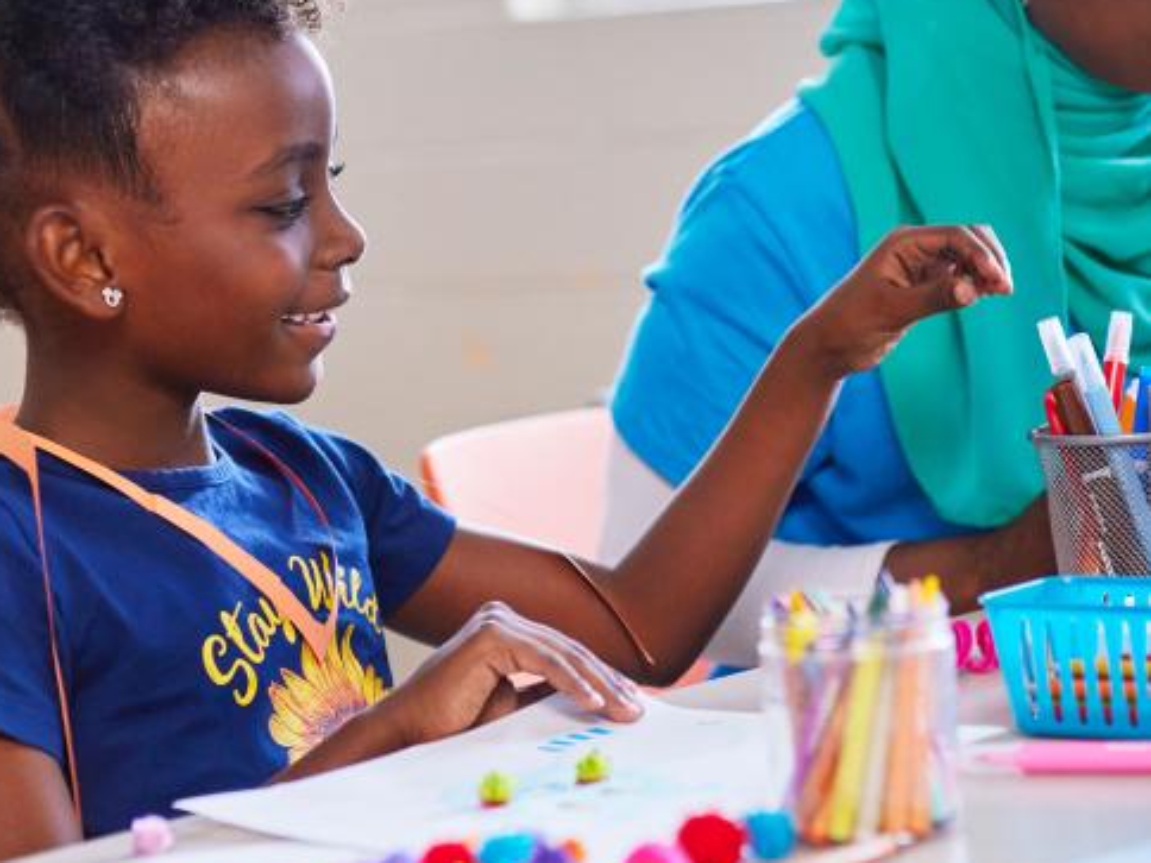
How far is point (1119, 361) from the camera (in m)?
1.265
